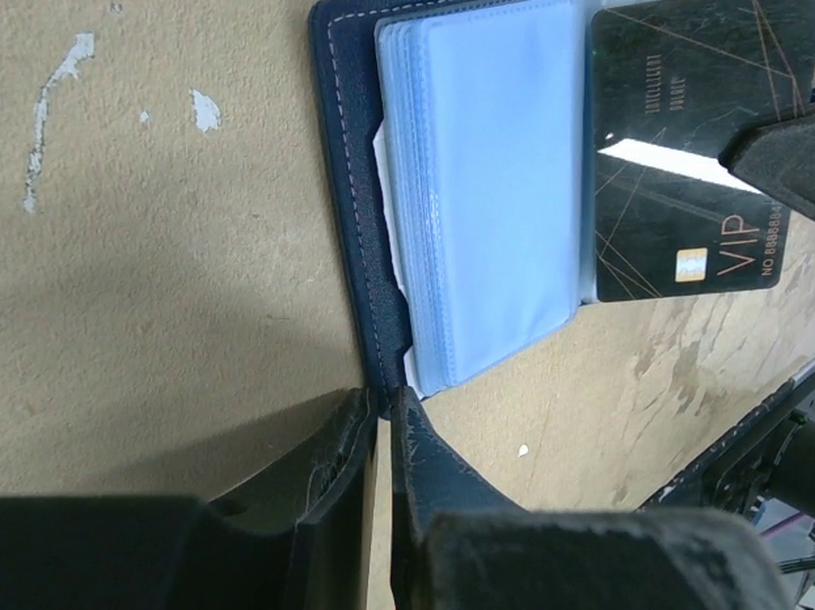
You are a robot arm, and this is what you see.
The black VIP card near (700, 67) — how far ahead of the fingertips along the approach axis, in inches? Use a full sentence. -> Measured along the approach axis, the fingertips are short of the black VIP card near (700, 67) by 2.5 in.
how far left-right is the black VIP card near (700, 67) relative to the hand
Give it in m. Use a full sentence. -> To line the gripper up with the black VIP card near (700, 67), it needs to move 0.083 m right.
